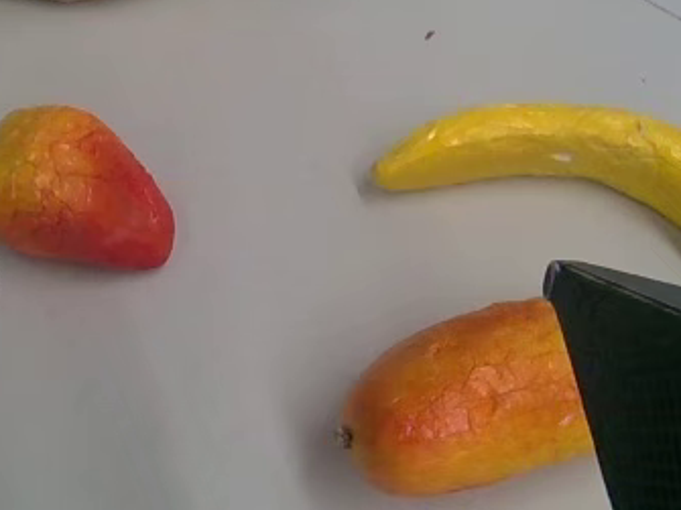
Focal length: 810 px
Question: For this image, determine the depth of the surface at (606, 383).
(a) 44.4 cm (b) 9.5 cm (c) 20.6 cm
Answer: b

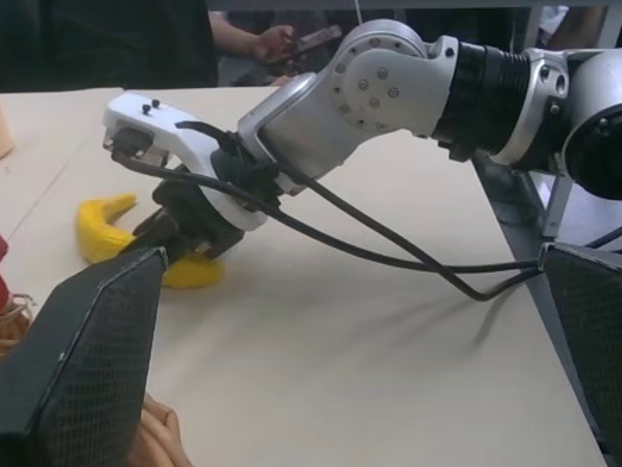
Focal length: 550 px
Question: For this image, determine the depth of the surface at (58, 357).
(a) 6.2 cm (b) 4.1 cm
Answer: a

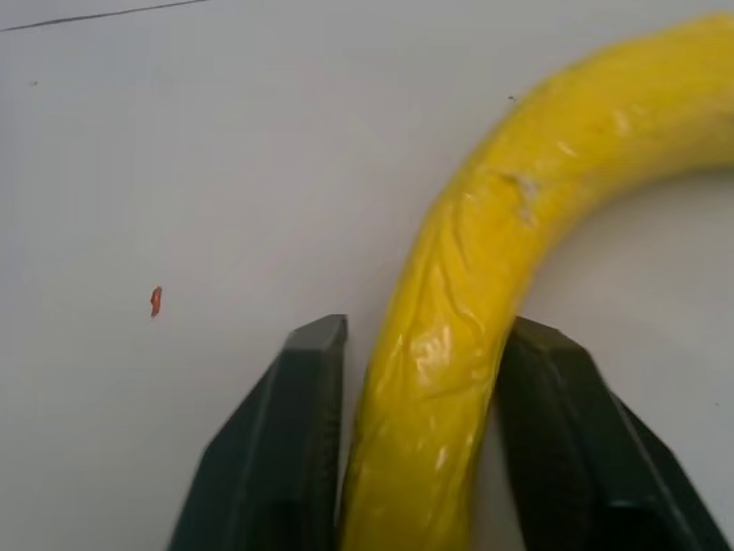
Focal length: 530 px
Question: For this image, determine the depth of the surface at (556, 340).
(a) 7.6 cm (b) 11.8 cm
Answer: a

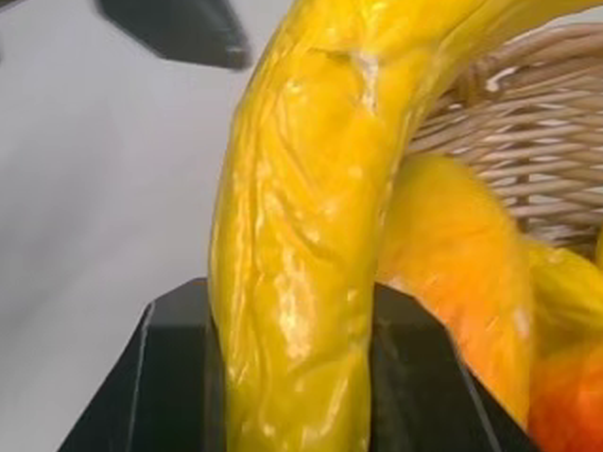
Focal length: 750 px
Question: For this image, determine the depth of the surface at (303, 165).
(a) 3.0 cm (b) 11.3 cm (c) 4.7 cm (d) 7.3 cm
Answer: d

